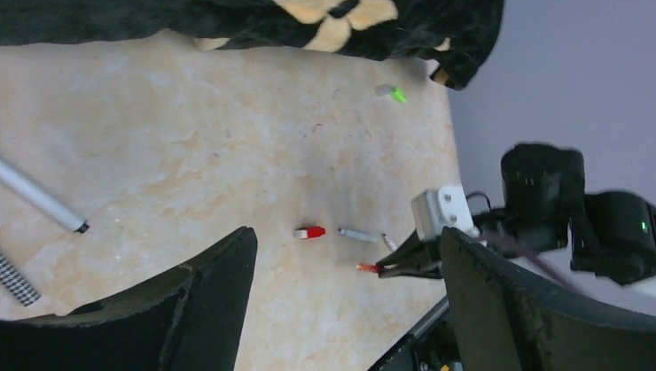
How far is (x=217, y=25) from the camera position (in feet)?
0.88

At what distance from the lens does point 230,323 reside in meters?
0.12

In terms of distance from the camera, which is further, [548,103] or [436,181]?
[548,103]

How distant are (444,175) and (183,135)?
561 millimetres

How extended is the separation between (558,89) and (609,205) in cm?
51.6

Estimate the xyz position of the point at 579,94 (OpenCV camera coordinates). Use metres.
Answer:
(0.507, -0.184, 0.741)

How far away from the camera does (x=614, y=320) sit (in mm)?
59

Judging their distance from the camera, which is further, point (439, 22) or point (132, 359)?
point (439, 22)

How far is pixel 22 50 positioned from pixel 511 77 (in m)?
0.84

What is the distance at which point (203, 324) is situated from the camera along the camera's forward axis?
0.314 ft

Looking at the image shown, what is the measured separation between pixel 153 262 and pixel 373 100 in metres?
0.39

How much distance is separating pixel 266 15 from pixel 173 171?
14.4cm

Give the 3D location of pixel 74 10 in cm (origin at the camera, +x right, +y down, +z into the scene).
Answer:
(-13.0, -9.0, 20.2)

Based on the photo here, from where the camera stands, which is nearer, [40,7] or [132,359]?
[132,359]

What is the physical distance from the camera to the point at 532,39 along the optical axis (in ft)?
2.56

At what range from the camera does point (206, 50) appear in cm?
35.6

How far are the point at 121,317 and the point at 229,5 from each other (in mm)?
247

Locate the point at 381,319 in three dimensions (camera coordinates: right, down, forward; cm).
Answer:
(7.5, 18.6, 52.8)

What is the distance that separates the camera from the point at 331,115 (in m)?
0.49

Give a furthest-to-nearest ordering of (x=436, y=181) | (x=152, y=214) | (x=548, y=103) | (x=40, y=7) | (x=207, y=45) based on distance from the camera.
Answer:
(x=548, y=103) > (x=436, y=181) > (x=207, y=45) > (x=152, y=214) > (x=40, y=7)

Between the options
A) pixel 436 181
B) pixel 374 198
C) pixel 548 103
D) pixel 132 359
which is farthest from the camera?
pixel 548 103

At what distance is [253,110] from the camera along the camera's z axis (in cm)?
39.1

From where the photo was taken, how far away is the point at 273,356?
0.38 m
